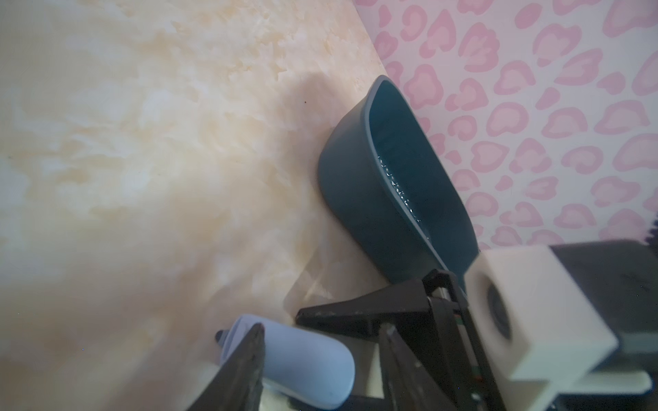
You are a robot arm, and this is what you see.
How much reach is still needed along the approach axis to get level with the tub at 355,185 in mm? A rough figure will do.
105 mm
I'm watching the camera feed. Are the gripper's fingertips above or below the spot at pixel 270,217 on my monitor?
below
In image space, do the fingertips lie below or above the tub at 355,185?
below
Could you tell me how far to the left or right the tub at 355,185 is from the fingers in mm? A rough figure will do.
30 mm right
